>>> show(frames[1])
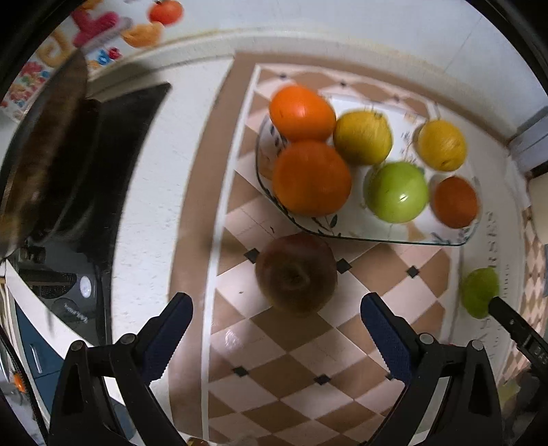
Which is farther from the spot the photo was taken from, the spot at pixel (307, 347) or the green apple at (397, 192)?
the spot at pixel (307, 347)
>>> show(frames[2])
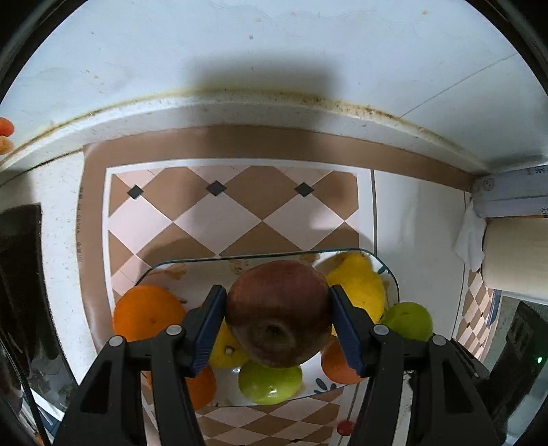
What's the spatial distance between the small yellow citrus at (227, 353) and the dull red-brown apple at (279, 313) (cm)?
around 6.4 cm
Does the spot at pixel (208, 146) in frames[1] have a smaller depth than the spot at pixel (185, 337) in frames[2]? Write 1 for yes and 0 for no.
0
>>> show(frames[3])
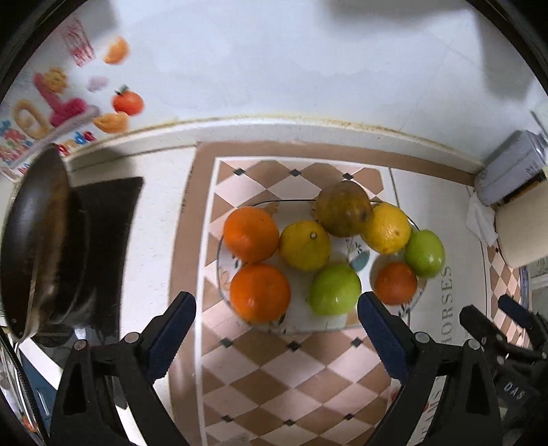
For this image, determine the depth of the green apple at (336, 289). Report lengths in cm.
around 19.5 cm
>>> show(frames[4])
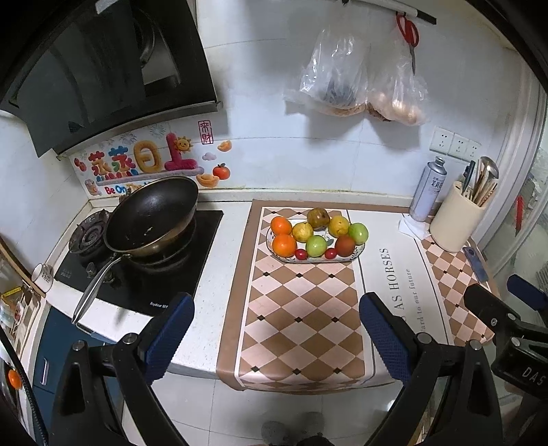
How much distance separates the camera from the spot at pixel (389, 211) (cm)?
around 67.4 cm
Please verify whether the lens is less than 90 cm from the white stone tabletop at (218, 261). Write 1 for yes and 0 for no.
1
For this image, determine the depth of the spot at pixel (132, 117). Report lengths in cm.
around 43.5 cm
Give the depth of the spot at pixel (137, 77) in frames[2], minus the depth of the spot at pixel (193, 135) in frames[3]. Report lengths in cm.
-20.1 cm
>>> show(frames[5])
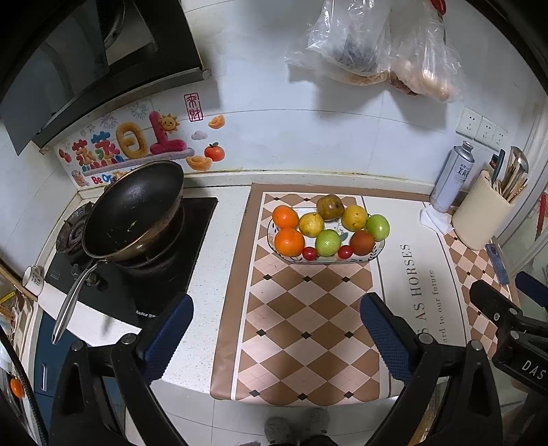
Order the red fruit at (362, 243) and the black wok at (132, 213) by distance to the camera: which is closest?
the red fruit
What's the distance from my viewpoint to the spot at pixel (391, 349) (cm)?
around 7.3 cm
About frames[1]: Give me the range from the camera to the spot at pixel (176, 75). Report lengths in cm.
around 23.9 cm
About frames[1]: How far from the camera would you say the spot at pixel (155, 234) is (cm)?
around 19.8 cm
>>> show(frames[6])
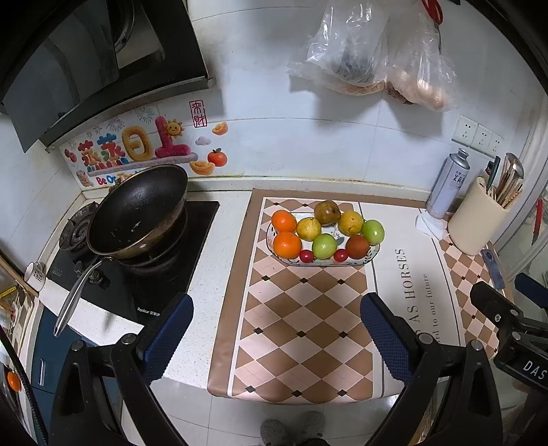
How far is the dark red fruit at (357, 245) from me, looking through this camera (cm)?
around 42.5 cm
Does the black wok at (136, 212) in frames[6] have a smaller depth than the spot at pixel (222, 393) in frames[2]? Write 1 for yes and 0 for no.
0
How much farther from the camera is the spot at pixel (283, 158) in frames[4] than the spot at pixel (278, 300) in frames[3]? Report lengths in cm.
42.4 cm
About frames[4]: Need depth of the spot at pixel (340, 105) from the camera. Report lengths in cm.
around 40.1 cm
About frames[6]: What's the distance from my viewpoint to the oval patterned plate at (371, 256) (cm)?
around 44.2 cm
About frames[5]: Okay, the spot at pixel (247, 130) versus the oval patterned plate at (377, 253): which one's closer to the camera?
the oval patterned plate at (377, 253)
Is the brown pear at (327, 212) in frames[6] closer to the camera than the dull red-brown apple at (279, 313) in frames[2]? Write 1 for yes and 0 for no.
0
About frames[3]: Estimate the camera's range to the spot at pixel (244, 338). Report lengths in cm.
around 23.0 cm
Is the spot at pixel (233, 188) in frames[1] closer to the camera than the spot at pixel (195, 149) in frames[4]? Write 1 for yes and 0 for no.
1
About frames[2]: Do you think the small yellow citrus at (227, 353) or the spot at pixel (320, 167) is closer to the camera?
the small yellow citrus at (227, 353)
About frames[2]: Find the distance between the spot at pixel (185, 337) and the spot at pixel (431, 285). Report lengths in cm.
around 30.3 cm
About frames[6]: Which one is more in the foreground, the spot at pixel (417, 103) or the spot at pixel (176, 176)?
the spot at pixel (417, 103)
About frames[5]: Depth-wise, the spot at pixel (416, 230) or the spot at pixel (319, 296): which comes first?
the spot at pixel (319, 296)
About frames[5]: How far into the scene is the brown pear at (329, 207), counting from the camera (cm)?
around 44.4 cm
